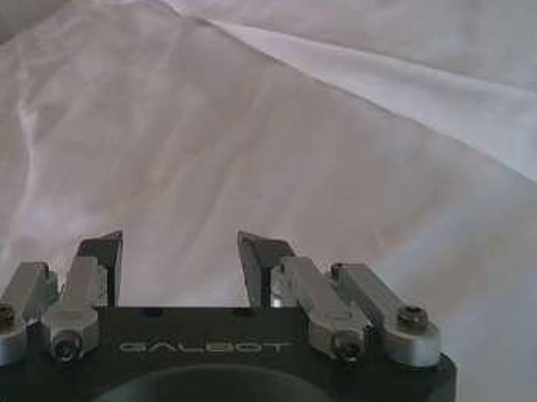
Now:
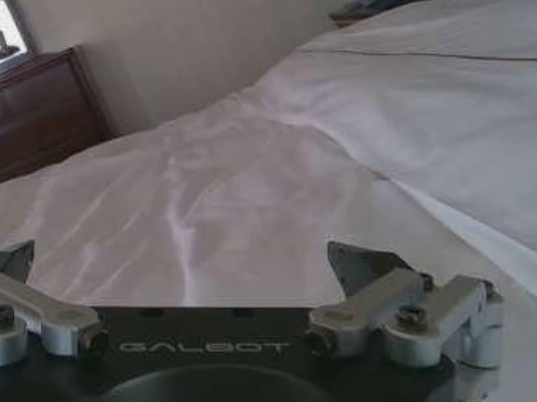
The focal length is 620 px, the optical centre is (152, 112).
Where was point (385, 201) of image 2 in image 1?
[206, 42]
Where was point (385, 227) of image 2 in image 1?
[205, 64]
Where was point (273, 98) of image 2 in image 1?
out of view
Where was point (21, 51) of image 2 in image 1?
out of view
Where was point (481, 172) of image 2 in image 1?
out of view
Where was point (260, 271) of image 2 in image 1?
[95, 130]
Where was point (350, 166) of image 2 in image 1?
[177, 21]
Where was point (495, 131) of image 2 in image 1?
out of view
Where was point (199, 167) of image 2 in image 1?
[48, 61]
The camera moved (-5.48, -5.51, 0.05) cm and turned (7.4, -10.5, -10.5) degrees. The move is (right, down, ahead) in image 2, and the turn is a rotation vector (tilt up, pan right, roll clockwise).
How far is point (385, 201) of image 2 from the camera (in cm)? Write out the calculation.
Same point in image 1: (206, 42)
Lens distortion: small
With the camera's turn undone = (206, 42) rotated by (-7.4, 10.5, 10.5) degrees = (328, 143)
Parallax in y = 143 - 201 = -58 px
Pixels from centre = 143 - 112 = 31 px
Depth = (focal length × move down - pixels from centre × move ahead) / parallax = (620 × (-5.51) - 31 × 0.05) / (-58) = (-3416.2 - 1.55) / (-58) = -3417.75 / (-58) = 58.9 cm
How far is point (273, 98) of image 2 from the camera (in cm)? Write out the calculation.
Same point in image 1: out of view, so can't triangulate
Depth by eye ≈ 122.6 cm
